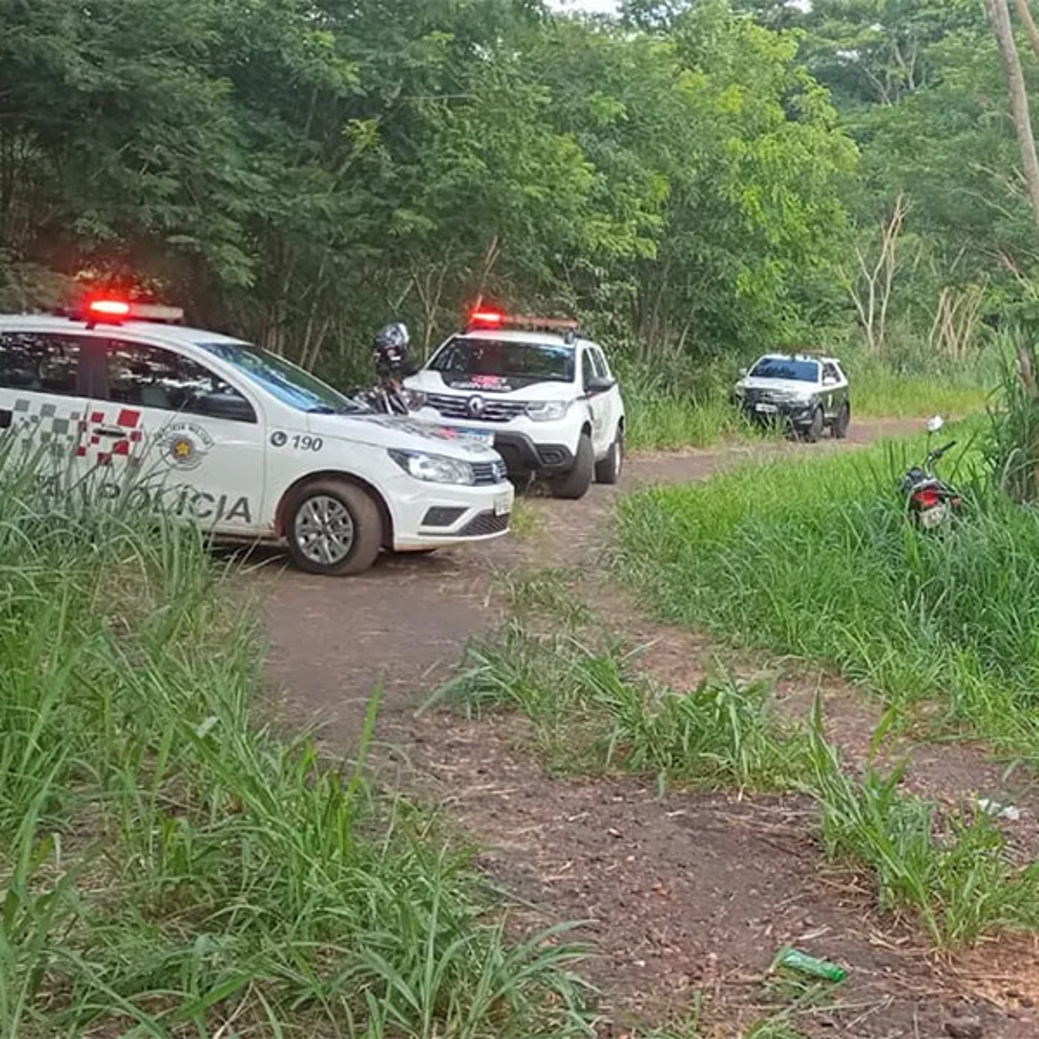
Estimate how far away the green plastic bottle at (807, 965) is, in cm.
356.8
